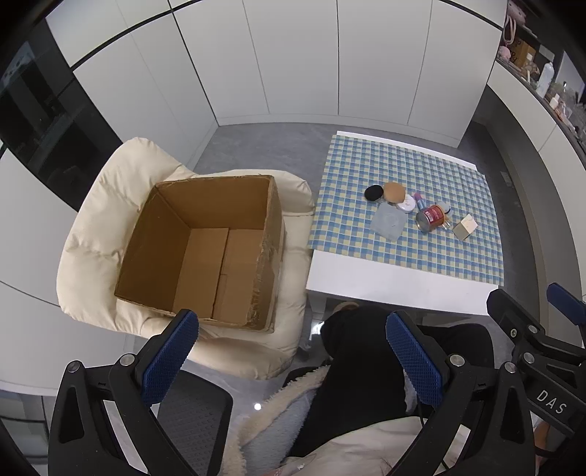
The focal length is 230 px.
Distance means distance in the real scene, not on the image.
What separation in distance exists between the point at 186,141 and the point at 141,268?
1.089 meters

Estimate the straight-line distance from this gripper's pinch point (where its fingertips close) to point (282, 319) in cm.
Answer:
41.5

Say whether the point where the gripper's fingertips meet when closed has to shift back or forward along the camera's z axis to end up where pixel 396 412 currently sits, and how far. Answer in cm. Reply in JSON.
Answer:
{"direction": "forward", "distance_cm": 13.3}

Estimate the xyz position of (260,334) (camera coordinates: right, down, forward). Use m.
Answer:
(-0.074, 0.202, 0.503)

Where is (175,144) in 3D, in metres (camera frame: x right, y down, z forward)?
(-0.679, -0.610, 1.098)

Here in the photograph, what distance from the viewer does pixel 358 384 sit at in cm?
30.5

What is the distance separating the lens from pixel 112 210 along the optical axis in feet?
1.416

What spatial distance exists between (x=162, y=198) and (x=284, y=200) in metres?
0.313

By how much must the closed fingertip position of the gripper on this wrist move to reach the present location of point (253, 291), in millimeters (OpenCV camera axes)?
(-56, 29, 197)

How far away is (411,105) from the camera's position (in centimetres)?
103.2

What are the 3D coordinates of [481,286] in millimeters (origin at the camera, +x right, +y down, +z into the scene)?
(506, 100, 438)

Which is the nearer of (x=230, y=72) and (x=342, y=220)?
(x=342, y=220)

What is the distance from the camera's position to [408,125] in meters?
1.182

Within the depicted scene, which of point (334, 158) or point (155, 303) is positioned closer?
point (155, 303)

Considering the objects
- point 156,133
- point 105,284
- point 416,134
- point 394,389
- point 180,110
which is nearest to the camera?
point 394,389

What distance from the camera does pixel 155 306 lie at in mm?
463

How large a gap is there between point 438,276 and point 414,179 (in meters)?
0.300

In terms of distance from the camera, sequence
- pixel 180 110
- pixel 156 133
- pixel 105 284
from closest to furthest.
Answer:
1. pixel 105 284
2. pixel 156 133
3. pixel 180 110

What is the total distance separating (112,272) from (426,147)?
1.722 m

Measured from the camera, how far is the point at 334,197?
0.581 metres

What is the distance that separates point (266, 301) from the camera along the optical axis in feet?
1.290

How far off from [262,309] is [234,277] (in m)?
0.219

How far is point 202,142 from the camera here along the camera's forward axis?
1349 millimetres

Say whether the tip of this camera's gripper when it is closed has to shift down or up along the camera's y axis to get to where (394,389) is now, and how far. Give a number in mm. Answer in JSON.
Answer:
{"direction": "down", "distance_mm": 193}

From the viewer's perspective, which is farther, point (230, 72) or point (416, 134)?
point (416, 134)

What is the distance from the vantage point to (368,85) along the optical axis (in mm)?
1001

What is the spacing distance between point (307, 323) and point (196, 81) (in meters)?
1.570
